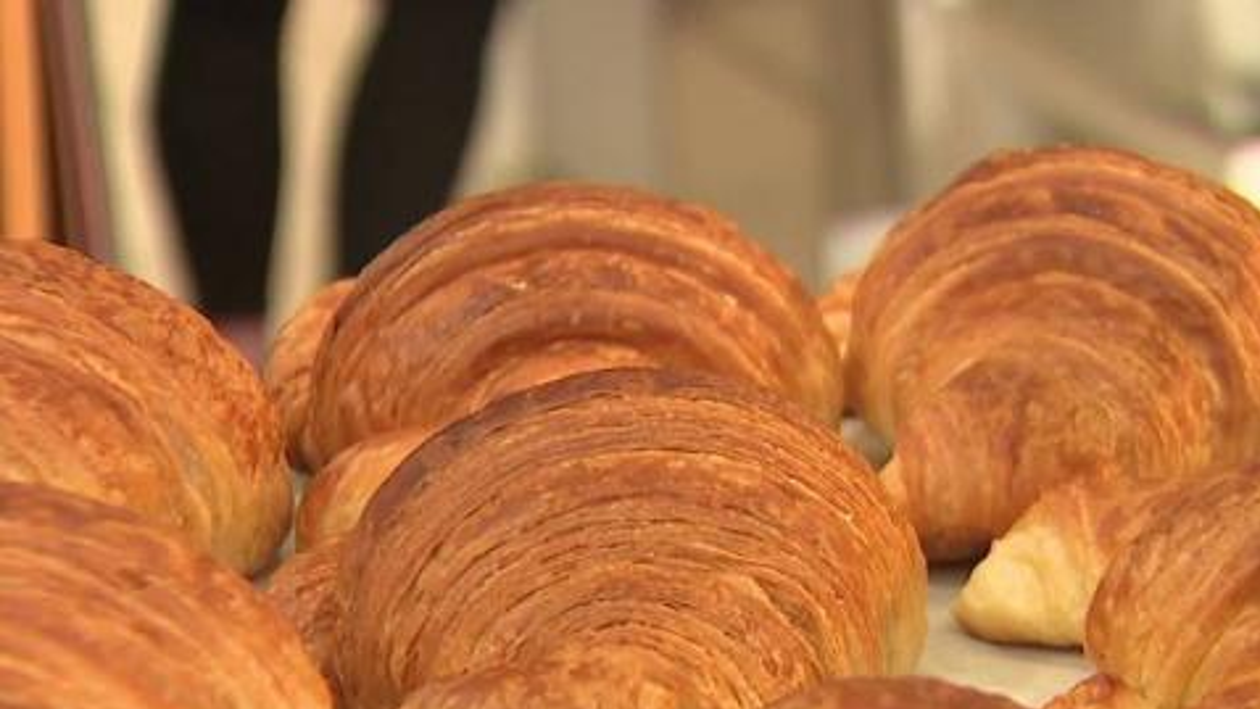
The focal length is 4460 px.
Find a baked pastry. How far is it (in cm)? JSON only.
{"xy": [602, 596], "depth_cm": 73.4}
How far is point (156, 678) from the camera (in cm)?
69.5
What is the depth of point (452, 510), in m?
0.751
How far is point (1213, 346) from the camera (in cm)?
85.7
